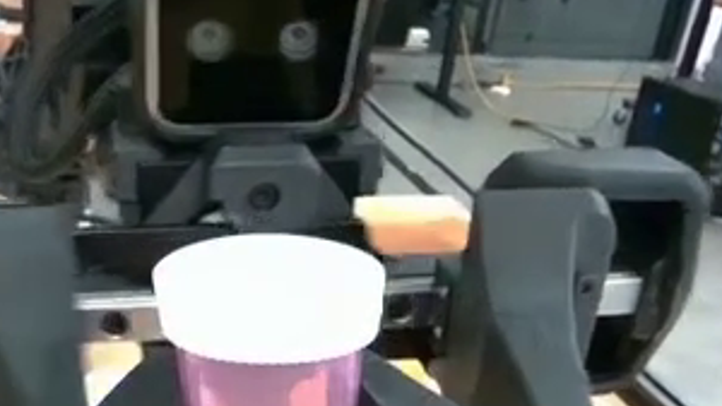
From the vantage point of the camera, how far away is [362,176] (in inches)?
6.90

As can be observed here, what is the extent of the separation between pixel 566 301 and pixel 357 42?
0.065m

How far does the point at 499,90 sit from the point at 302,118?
484.5 centimetres

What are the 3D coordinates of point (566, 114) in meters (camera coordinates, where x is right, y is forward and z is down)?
(1.083, 4.588, -0.474)

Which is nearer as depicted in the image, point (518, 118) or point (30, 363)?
point (30, 363)

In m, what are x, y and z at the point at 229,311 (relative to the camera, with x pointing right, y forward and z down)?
(-0.014, 0.080, 0.011)

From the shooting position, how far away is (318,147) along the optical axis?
0.174 m

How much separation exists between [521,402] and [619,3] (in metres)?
5.490

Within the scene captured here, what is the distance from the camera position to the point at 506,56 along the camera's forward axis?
5.364 meters

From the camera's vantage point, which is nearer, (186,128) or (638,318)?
(186,128)

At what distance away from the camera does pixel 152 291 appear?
15.3cm

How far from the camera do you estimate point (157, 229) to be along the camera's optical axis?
15.5 centimetres

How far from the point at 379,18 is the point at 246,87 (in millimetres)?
30

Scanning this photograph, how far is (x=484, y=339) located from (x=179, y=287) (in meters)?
0.073

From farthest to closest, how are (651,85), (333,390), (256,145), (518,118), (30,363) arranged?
(518,118) > (651,85) > (256,145) > (30,363) > (333,390)

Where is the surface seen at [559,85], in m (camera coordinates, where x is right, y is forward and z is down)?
(1.156, 5.084, -0.699)

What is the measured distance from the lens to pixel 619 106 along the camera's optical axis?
480.9 centimetres

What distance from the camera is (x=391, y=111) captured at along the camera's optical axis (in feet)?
14.348

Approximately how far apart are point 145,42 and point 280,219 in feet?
0.153

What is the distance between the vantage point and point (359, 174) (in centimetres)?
17.4

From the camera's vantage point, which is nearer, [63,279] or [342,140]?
[63,279]

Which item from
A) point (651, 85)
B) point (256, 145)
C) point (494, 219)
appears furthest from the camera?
point (651, 85)

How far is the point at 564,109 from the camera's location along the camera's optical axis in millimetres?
4680
